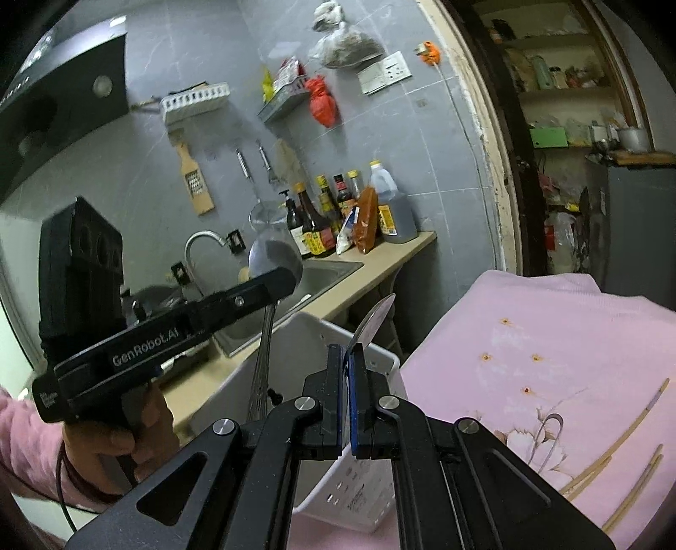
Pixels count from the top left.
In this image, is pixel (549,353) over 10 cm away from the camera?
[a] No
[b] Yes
b
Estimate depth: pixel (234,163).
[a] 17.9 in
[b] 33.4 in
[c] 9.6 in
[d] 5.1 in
b
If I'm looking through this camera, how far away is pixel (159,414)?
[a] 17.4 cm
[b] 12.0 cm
b
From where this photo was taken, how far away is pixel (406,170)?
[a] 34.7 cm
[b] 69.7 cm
b
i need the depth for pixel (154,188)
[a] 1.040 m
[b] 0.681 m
b
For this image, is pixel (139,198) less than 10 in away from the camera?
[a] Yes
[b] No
b
